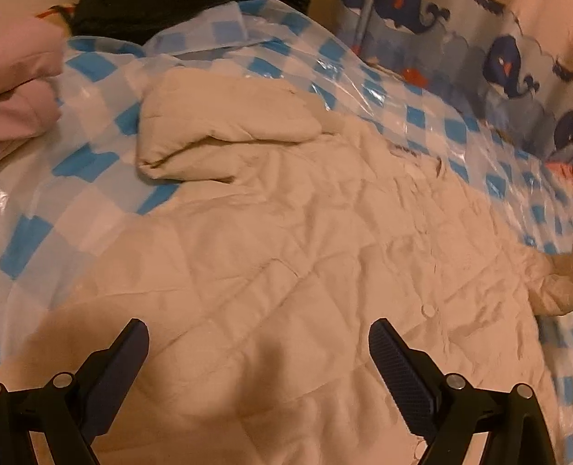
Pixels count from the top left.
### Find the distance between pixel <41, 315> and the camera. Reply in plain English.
0.131m.

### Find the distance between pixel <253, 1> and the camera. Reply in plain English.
0.446m.

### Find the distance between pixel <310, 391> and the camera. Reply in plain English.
0.159m.

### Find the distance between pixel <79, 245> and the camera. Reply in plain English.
0.177m.

